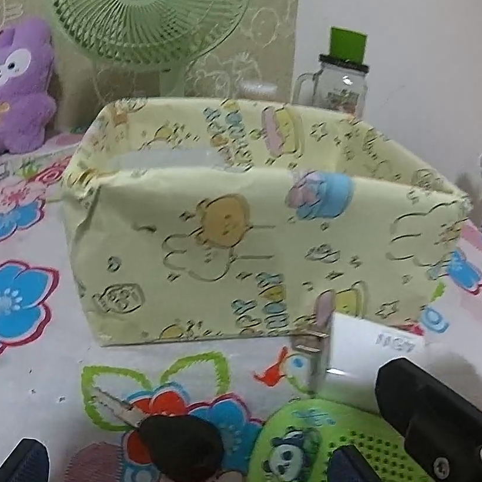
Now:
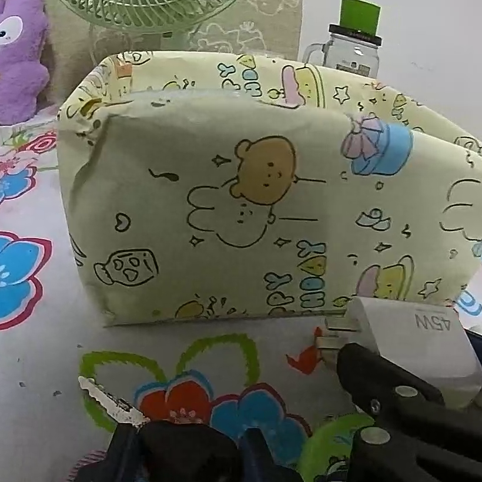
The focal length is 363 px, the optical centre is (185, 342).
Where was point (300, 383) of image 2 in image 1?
[263, 394]
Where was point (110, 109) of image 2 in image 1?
[100, 180]
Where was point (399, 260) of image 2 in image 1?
[352, 286]
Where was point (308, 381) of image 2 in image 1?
[270, 392]
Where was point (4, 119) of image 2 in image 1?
[15, 147]
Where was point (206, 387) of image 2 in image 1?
[184, 396]
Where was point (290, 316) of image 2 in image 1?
[259, 336]
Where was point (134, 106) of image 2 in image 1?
[119, 176]
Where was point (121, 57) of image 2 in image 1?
[118, 105]
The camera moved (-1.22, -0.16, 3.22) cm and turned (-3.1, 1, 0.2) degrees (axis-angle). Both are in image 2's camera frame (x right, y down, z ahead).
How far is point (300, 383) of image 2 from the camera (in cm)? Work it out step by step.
Same point in image 1: (263, 394)
Lens distortion: small
Corrected for the turn = (263, 394) rotated by (3.1, -1, -0.2) degrees = (256, 374)
Shift in x = 256 − 300 = -44 px
Pixels from centre = 256 − 185 = 71 px
Depth = (focal length × move right − pixels from centre × move ahead) / shift = (363 × (-1.22) − 71 × 3.22) / (-44) = (-442.86 − 228.62) / (-44) = -671.48 / (-44) = 15.3 cm
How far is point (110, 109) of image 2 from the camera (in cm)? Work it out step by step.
Same point in image 1: (100, 180)
Lens distortion: too large to triangulate
Depth by eye ≈ 8.1 cm
